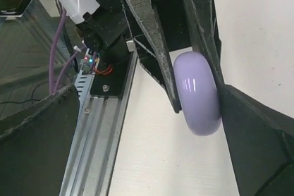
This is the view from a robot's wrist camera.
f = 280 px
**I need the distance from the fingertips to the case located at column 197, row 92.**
The case located at column 197, row 92 is 27 mm away.

